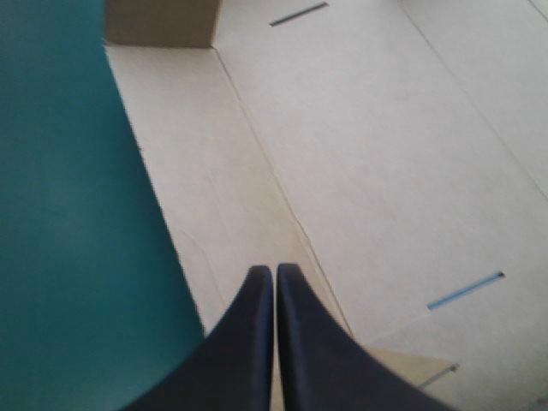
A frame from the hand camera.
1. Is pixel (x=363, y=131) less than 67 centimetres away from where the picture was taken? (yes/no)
Yes.
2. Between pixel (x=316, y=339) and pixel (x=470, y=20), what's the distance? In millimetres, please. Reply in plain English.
Measured in 3D, the distance from pixel (x=316, y=339) to pixel (x=470, y=20) is 379 millimetres.
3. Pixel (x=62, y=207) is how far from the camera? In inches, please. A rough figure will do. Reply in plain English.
The distance from the camera to pixel (x=62, y=207) is 14 inches.
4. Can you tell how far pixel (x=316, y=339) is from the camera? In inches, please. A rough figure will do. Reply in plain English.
The distance from the camera to pixel (x=316, y=339) is 3 inches.
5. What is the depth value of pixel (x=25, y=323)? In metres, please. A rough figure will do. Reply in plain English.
The distance between the lens and pixel (x=25, y=323) is 0.32 metres.
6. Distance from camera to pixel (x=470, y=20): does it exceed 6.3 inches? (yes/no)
Yes.
